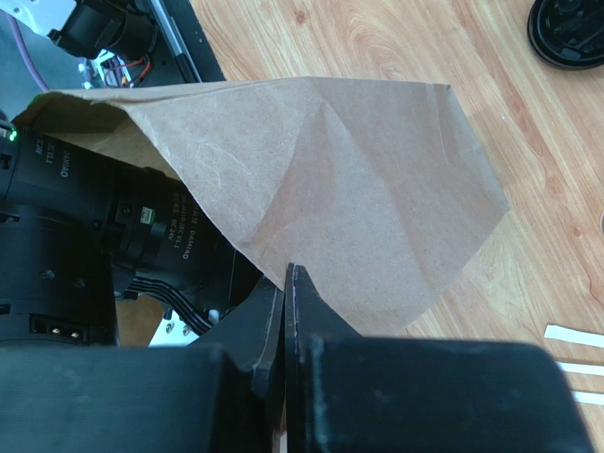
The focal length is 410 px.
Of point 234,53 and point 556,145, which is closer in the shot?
point 556,145

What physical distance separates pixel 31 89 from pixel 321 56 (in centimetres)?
45.9

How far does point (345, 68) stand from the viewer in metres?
0.461

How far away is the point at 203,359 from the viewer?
35 millimetres

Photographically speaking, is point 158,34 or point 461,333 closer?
point 461,333

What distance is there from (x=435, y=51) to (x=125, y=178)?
377 millimetres

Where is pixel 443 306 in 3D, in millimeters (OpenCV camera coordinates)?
(154, 86, 447)

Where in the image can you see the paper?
(341, 170)

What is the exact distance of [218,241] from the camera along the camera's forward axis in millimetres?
195

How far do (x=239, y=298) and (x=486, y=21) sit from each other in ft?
1.292

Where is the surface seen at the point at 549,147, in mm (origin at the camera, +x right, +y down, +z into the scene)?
(244, -78, 408)

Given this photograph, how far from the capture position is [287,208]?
150 millimetres

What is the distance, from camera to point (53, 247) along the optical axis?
126mm

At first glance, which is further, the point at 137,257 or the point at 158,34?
the point at 158,34

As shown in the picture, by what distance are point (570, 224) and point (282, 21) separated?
15.05 inches

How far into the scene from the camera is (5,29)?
0.610 meters

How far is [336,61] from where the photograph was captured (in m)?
0.463

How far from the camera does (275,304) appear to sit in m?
0.103
